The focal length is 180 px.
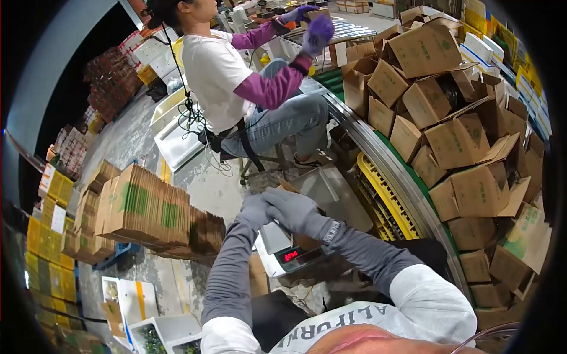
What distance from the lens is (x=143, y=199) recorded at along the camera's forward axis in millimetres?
448

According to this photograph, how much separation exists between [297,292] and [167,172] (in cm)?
128.4

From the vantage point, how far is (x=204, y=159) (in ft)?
3.99

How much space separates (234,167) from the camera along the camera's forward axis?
3.588 feet

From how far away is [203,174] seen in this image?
115.1 cm

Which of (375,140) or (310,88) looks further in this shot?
(310,88)

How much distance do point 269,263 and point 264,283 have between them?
0.480ft

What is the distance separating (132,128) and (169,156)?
1.81 meters

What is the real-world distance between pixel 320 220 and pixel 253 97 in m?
0.38

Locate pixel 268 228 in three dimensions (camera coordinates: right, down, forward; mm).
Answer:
(-42, 178, 679)

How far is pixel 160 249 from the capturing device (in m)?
0.63

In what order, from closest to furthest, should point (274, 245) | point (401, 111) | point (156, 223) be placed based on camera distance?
point (401, 111)
point (156, 223)
point (274, 245)

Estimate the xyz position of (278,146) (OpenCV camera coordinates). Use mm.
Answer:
(-5, -209, 1063)

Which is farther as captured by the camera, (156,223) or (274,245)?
(274,245)

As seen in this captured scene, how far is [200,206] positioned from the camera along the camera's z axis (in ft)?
3.47

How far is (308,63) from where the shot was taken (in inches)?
18.53

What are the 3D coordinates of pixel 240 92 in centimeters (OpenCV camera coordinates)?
(-11.3, -26.1, 47.5)

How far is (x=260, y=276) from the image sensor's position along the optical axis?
0.76 metres

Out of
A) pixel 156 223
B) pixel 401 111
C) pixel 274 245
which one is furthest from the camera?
pixel 274 245

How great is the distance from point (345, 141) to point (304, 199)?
0.60 meters

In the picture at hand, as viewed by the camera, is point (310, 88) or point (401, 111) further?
point (310, 88)

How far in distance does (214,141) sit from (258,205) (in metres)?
0.48

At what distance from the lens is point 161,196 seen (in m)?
0.54
